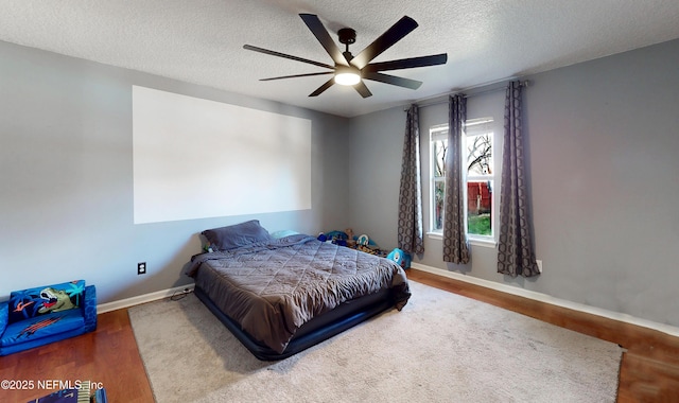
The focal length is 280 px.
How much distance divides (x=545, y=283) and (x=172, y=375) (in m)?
3.76

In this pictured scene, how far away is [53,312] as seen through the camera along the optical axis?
2521 millimetres

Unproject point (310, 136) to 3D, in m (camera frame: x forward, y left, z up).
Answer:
(4.71, 0.50, 1.11)

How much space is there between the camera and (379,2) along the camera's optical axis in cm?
195

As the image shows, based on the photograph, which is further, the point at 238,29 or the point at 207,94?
the point at 207,94

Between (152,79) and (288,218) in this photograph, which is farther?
(288,218)

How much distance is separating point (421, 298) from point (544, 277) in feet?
4.68

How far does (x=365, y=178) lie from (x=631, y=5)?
363 centimetres

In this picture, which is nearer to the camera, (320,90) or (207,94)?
(320,90)

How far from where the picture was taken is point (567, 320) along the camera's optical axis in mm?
2748

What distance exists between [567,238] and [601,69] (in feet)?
5.75

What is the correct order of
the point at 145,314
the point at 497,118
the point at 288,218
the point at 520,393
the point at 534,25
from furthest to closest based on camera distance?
1. the point at 288,218
2. the point at 497,118
3. the point at 145,314
4. the point at 534,25
5. the point at 520,393

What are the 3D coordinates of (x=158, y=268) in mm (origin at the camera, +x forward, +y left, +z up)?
(3266, 2129, -793)

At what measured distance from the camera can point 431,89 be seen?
3781mm

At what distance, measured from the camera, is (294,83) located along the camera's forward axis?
345 centimetres

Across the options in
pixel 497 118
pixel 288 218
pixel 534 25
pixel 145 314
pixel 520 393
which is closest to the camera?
pixel 520 393

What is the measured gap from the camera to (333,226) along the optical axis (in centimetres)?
513

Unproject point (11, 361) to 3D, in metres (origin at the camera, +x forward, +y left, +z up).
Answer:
(2.12, 2.51, -1.22)

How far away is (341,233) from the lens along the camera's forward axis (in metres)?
4.94

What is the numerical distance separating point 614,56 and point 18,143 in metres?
5.67

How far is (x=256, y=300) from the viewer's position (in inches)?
83.7

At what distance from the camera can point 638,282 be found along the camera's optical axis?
265 centimetres

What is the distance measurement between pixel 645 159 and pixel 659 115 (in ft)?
1.33
